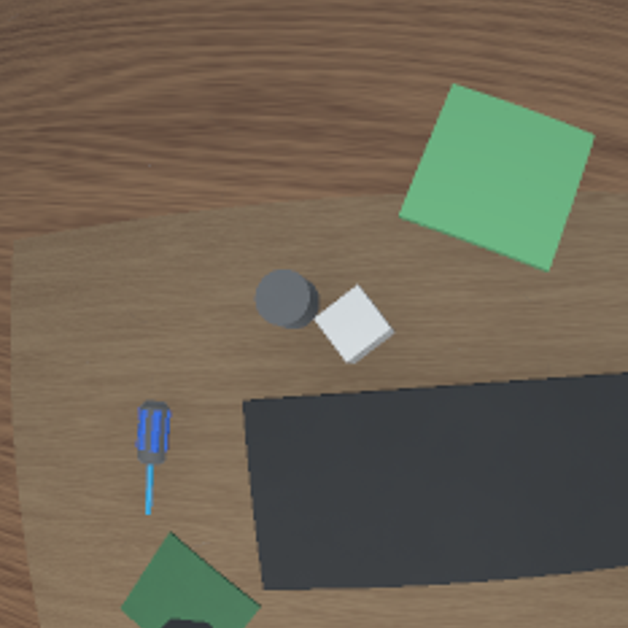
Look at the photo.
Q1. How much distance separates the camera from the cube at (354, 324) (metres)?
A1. Roughly 0.355 m

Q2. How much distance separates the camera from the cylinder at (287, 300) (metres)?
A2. Roughly 0.368 m

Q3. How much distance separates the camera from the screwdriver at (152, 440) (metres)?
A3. Roughly 0.390 m

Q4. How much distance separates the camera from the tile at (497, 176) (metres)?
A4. Roughly 0.371 m

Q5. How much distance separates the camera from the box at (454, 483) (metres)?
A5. Roughly 0.336 m

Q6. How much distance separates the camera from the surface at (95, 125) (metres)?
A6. Roughly 0.454 m

